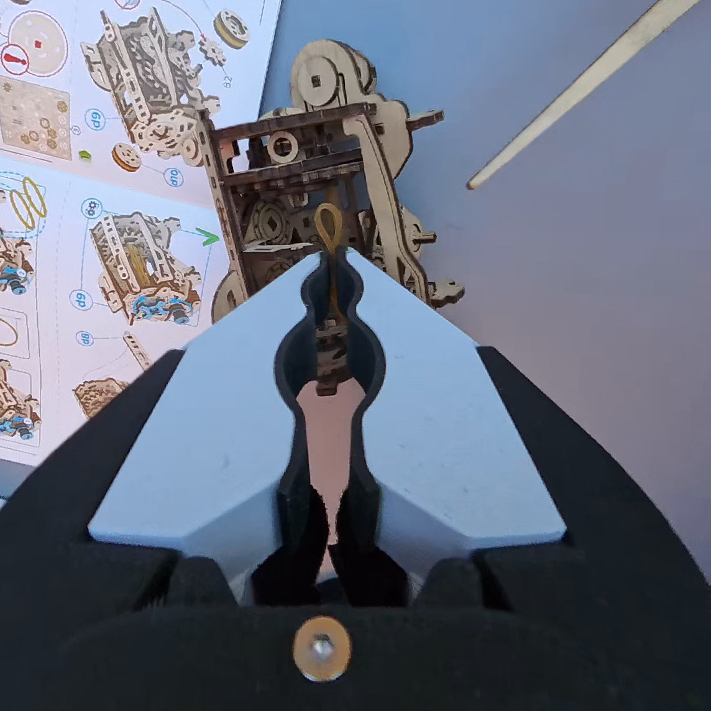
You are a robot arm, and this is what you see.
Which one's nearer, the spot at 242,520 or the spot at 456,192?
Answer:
spot at 242,520
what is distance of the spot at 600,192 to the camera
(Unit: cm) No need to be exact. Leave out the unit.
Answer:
20
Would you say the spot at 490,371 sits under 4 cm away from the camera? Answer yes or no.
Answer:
no
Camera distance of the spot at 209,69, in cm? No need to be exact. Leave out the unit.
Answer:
17
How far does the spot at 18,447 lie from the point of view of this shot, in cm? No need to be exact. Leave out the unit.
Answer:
25
